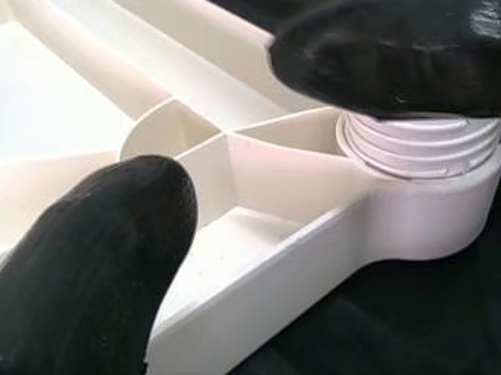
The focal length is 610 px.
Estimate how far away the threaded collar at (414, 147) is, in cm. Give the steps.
True size ≈ 4.4 cm
Edge pixels: (337, 144), (492, 150)
Size in pixels = √((492 - 337)² + (150 - 144)²) = 155 px
Distance from the camera = focal length × true size / size in pixels = 610 × 4.4 / 155 = 17.3 cm
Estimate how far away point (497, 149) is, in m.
0.179
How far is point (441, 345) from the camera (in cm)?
16.7
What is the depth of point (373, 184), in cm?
16.9
